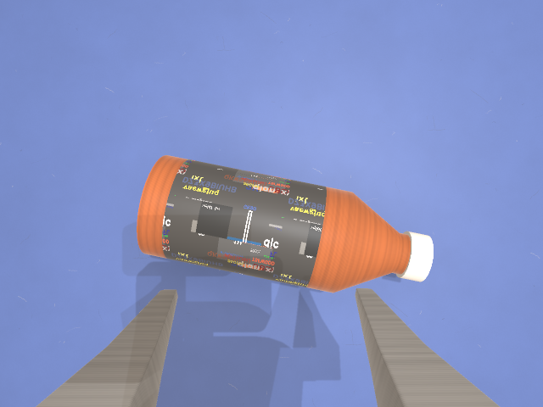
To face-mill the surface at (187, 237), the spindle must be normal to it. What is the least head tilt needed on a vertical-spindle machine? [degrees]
27 degrees
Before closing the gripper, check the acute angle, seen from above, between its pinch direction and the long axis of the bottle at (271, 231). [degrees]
12 degrees
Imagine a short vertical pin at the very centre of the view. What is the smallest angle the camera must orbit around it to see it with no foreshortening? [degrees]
87 degrees
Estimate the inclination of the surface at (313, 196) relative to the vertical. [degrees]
44 degrees
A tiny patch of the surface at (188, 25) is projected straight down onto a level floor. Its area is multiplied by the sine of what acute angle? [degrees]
90 degrees
